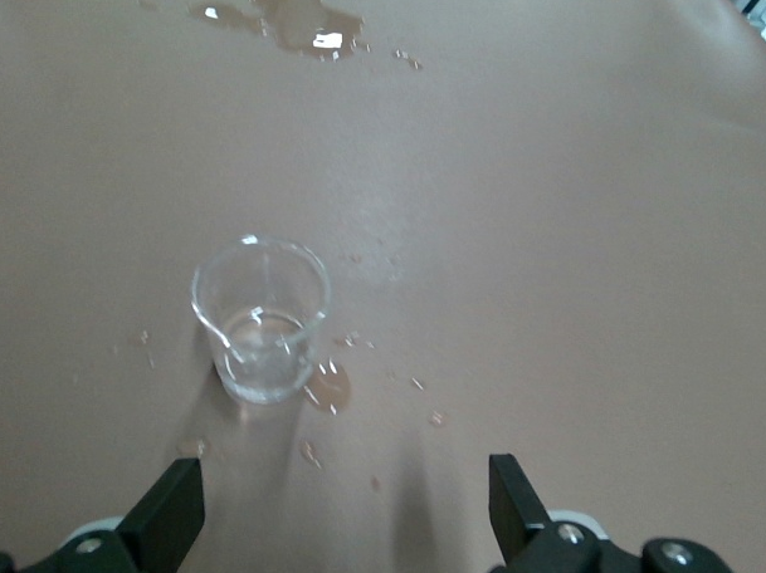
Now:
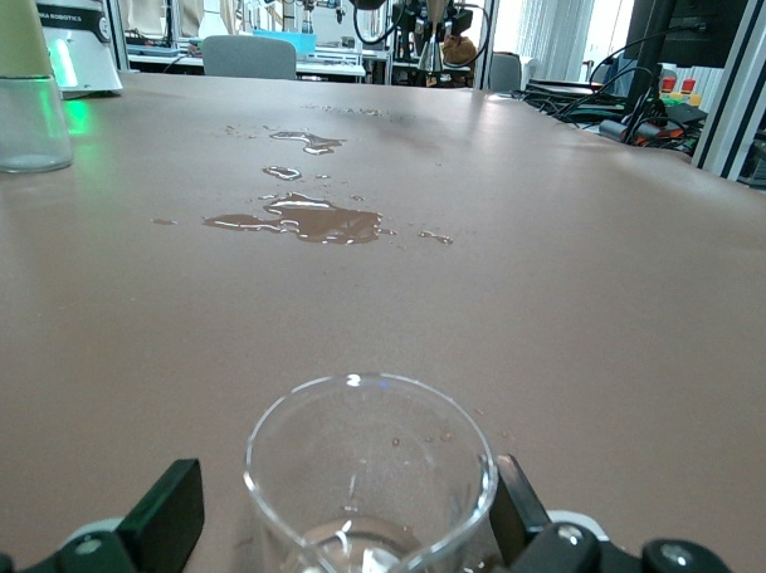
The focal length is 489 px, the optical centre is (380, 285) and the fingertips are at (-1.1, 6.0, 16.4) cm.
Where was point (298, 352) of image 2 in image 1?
[260, 174]
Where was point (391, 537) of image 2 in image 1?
[292, 319]
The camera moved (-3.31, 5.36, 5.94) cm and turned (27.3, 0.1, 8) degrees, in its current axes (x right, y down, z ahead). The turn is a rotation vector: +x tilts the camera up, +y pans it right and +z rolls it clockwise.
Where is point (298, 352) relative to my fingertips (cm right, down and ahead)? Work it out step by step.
Same point in image 1: (260, 174)
Lens distortion: small
Corrected for the turn = (260, 174) rotated by (-27.3, -0.1, -8) degrees = (259, 429)
Shift in y = 429 − 352 = 77 px
Pixels from centre = 429 − 285 = 144 px
Depth = (focal length × move down − pixels from centre × move ahead) ÷ shift = (489 × 5.36 − 144 × 5.94) ÷ 77 = (2621.04 − 855.36) ÷ 77 = 1765.68 ÷ 77 = 22.9 cm
Right of the camera = (x − centre x) × depth ÷ focal length = (298 − 380) × 22.9 ÷ 489 = -3.8 cm
Down from the camera = (y − centre y) × depth ÷ focal length = (352 − 285) × 22.9 ÷ 489 = 3.1 cm
Offset = (right, down, depth) − fingertips = (-3.8, 3.1, 22.9) − (-1.1, 6.0, 16.4) = (-2.7, -2.9, 6.5) cm
Would the fingertips close on that exact spot? no
